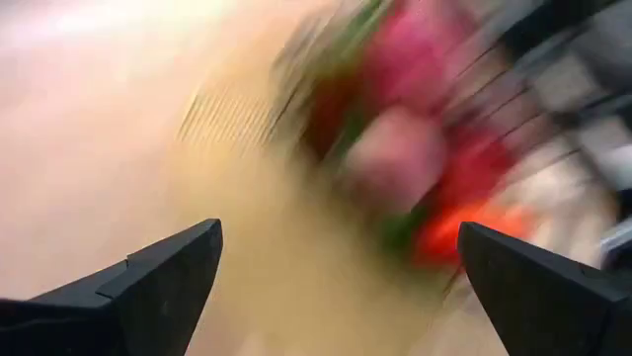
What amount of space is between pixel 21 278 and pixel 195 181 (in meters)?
0.146

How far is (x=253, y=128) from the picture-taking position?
363 mm

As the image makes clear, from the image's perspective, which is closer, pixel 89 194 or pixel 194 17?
pixel 89 194

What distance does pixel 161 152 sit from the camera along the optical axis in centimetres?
31.1

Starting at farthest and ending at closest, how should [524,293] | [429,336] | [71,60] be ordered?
[429,336]
[71,60]
[524,293]

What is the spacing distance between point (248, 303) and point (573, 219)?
61.8 cm

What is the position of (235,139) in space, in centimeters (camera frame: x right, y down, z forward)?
(-9.0, -4.4, 34.9)

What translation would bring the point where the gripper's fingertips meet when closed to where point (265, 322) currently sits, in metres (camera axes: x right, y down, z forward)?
(-0.059, 0.113, 0.186)

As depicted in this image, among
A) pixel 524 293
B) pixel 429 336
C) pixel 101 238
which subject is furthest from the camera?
pixel 429 336

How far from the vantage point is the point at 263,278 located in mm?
310

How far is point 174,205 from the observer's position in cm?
29.9

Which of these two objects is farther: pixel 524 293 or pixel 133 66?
pixel 133 66

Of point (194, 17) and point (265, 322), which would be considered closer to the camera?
point (265, 322)

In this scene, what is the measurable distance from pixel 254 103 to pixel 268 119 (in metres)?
0.025

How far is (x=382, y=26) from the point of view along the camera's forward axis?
0.316m

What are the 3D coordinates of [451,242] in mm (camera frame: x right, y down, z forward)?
(136, 63, 323)

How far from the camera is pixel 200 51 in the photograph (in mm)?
369

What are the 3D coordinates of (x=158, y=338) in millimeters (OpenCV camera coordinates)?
(-36, 35, 71)

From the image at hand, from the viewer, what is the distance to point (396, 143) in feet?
1.053

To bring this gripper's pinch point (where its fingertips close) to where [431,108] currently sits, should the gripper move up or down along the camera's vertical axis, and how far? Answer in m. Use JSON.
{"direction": "up", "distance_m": 0.090}

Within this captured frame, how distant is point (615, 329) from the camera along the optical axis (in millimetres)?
57

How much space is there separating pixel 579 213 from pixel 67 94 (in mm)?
802

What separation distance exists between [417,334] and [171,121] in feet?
1.167

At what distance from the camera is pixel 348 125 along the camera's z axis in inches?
13.00

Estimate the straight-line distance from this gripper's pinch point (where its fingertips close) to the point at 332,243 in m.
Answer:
0.251

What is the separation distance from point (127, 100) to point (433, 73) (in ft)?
0.986

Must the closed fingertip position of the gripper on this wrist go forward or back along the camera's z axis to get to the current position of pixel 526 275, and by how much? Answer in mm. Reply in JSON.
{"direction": "back", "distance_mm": 33}
